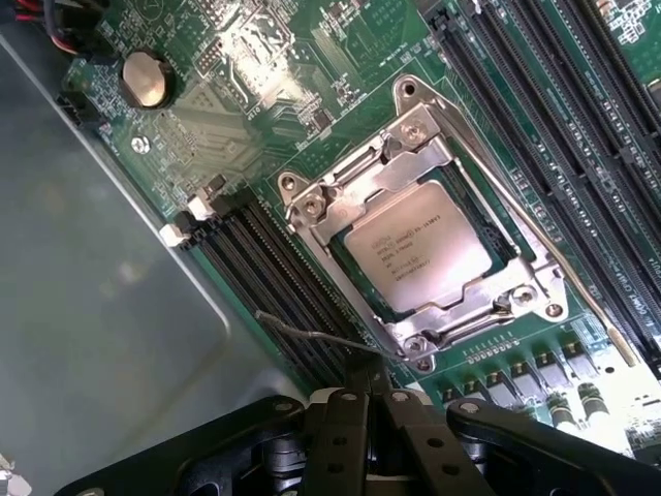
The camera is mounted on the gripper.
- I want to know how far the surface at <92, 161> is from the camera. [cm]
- Estimated at 17.4 centimeters.
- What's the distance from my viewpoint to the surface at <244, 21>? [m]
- It's roughly 0.142 meters from the lens.
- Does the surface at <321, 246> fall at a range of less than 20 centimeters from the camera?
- Yes
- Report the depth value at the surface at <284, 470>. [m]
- 0.100 meters from the camera.
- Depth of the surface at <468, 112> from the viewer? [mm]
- The depth is 130 millimeters.
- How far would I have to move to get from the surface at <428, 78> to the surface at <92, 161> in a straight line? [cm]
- Straight line: 14.2 centimeters.
